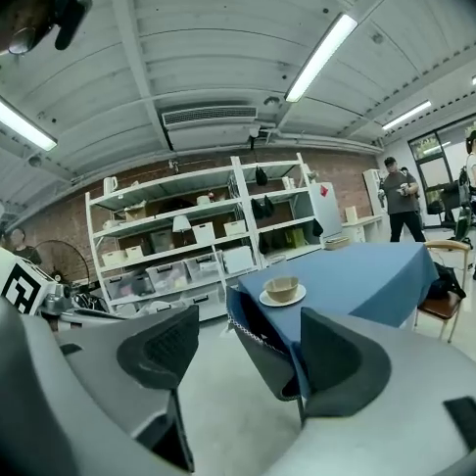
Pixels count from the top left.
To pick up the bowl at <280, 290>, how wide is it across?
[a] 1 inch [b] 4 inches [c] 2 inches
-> b
